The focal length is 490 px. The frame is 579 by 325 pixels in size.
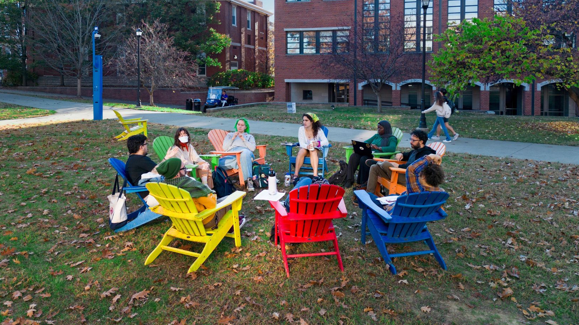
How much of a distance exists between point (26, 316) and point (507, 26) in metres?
17.9

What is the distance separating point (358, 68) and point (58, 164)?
20.8 m

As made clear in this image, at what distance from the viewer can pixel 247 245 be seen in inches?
242

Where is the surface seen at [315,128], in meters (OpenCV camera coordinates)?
(0.49, -0.64, 9.10)

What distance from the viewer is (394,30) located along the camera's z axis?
1160 inches

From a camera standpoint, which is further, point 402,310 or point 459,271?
point 459,271

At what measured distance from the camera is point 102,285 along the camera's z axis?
5.19 meters

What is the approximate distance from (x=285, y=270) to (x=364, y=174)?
3.48 m

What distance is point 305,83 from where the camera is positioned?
125ft

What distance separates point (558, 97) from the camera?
109 ft

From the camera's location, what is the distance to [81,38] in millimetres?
39409

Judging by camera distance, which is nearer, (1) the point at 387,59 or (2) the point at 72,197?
(2) the point at 72,197

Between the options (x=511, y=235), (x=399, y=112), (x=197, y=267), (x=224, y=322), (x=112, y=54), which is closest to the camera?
(x=224, y=322)

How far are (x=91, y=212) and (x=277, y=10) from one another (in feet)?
103

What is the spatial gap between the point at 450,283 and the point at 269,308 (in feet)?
6.52

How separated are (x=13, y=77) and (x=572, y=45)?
47.1 metres

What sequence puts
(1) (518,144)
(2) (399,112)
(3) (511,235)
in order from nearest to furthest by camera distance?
(3) (511,235) → (1) (518,144) → (2) (399,112)

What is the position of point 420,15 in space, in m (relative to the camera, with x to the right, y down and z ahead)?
(8.85, -9.93, 32.63)

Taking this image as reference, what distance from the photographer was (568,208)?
24.9 feet

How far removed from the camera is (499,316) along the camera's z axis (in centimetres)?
456

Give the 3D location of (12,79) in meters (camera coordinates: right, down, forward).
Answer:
(-26.46, -7.99, 47.31)

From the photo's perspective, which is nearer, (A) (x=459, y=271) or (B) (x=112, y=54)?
(A) (x=459, y=271)

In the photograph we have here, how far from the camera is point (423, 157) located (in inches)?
237
